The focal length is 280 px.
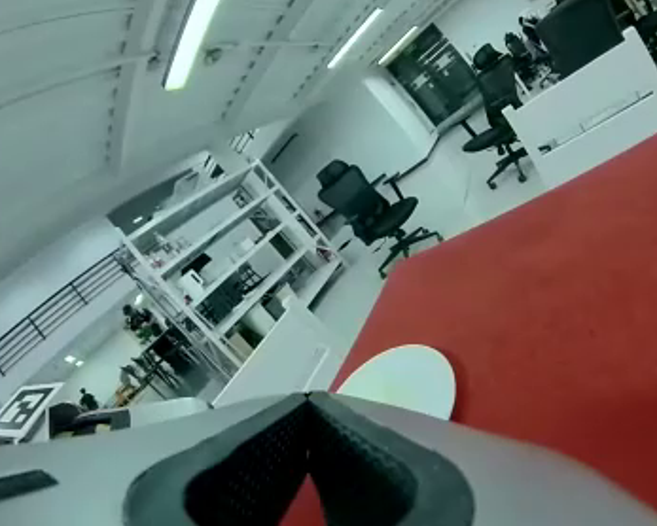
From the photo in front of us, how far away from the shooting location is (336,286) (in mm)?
3279

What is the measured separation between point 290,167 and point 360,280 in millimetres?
3133

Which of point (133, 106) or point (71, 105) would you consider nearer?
point (71, 105)

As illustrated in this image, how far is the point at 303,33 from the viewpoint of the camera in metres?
3.128

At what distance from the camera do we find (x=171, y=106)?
8.498 feet

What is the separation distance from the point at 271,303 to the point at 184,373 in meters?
2.525

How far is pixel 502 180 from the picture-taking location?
220.8 cm

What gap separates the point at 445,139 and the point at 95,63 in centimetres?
483.8

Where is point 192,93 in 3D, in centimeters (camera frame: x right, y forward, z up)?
(-149.1, 268.2, 188.3)

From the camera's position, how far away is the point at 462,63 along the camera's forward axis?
3773 mm

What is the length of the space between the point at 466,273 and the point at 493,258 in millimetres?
36

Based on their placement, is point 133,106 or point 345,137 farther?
point 345,137

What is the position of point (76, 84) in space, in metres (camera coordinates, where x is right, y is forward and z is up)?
(-1.795, 1.416, 1.293)

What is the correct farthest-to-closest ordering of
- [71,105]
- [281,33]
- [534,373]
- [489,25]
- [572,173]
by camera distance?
[489,25], [281,33], [71,105], [572,173], [534,373]

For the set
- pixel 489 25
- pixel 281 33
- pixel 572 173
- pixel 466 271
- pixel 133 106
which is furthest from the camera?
pixel 489 25

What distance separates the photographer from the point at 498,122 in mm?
2131

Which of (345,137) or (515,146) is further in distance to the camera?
(345,137)

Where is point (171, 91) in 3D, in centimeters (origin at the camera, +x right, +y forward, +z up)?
(-157.2, 238.9, 174.0)

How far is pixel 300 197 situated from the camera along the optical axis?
538.8 centimetres

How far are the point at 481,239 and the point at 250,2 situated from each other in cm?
304.3

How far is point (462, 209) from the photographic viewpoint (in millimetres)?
2397

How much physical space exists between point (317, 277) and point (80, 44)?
3.217m

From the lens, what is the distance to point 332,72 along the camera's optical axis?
13.590 ft
